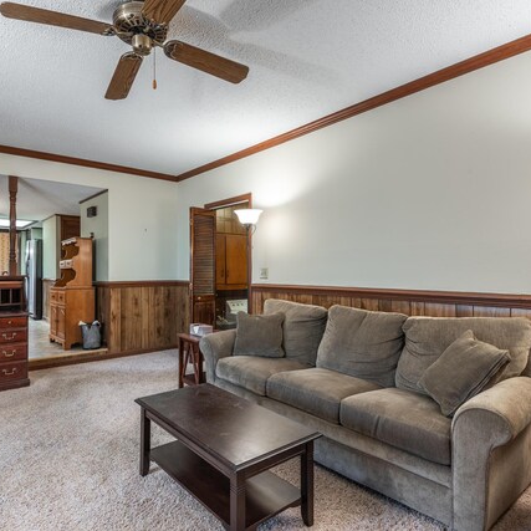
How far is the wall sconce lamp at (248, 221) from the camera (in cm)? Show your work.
Edge pixels: (233, 212), (262, 212)
True size: about 30.8 cm
Size in pixels = 262 - 233 = 29 px
Focal length: about 380 px
Depth = focal length * true size / size in pixels = 380 * 30.8 / 29 = 403.6 cm
